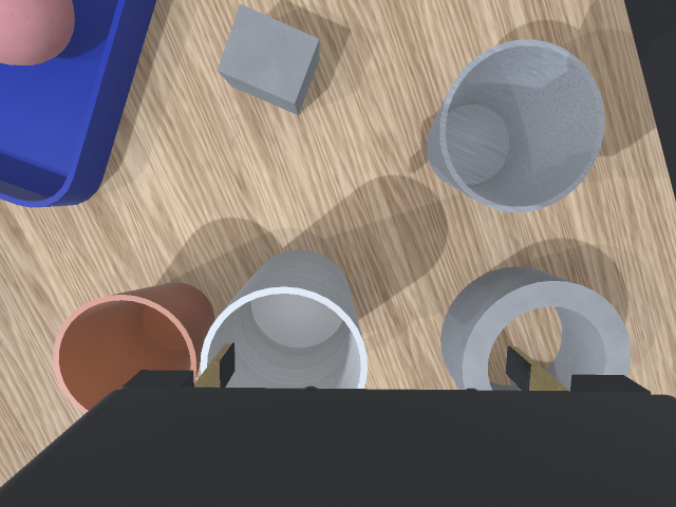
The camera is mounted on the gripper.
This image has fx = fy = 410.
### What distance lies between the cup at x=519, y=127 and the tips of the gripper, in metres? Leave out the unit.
0.206

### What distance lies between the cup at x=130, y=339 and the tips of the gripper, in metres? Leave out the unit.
0.205

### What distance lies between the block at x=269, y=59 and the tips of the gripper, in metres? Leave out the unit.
0.184

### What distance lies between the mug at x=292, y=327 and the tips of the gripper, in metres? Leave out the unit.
0.165

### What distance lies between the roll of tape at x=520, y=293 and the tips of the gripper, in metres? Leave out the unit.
0.153

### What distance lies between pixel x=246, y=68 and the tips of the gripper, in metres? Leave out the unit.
0.185

